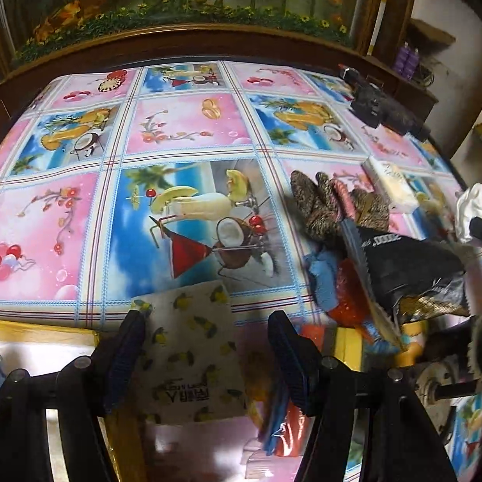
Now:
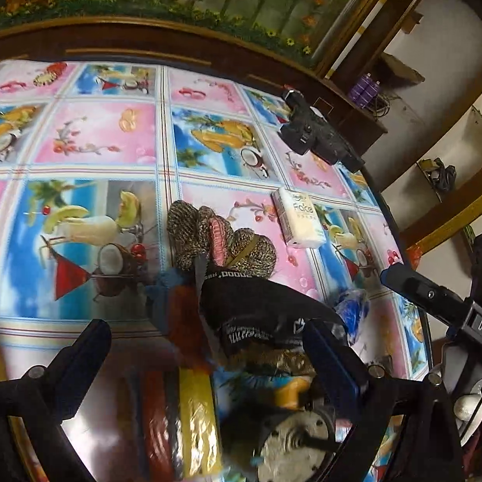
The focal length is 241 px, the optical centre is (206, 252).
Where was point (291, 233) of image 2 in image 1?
[388, 198]
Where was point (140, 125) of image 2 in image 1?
[223, 112]
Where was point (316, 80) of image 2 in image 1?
[360, 58]
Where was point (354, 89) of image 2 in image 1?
[397, 61]
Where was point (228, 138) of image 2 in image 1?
[308, 117]
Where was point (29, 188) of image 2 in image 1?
[126, 176]
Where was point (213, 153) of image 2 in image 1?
[300, 131]
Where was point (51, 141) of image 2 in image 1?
[138, 133]
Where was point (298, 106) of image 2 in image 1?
[358, 83]
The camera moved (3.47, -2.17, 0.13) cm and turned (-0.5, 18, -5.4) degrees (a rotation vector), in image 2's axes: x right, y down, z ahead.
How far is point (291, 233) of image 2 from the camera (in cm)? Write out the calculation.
Same point in image 1: (388, 198)
Lens distortion: too large to triangulate
Depth ≈ 22.7 cm
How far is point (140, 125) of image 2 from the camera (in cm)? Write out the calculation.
Same point in image 1: (223, 112)
Lens distortion: too large to triangulate
Depth ≈ 24.1 cm
